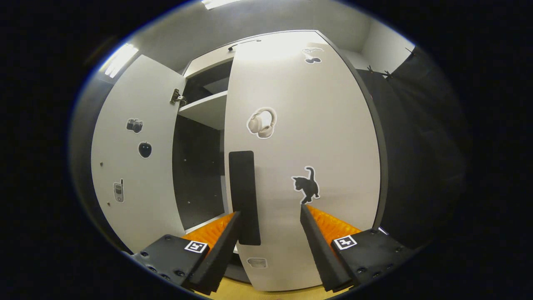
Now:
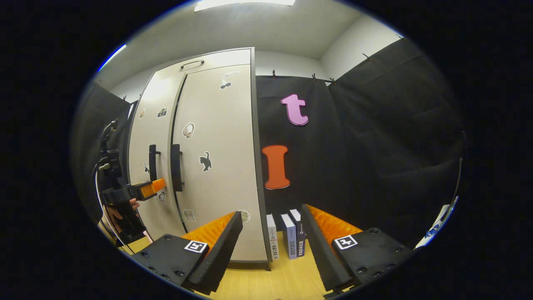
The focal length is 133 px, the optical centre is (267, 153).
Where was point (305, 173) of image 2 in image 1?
hidden
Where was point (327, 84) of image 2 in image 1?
[384, 77]
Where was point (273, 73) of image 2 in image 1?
hidden
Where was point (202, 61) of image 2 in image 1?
[258, 40]
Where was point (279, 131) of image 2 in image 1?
hidden
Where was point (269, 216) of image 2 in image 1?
hidden
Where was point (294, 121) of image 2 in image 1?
hidden
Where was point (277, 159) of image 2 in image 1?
hidden
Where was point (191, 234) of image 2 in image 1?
on the gripper
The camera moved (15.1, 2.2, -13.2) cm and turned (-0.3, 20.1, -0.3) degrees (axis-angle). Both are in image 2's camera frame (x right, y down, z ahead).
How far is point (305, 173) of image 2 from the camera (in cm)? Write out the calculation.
Match in image 1: hidden, so can't triangulate
Estimated depth ≈ 85.6 cm
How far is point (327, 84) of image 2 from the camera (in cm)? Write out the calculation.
Match in image 1: (384, 77)
Lens distortion: too large to triangulate
Estimated depth ≈ 103.4 cm
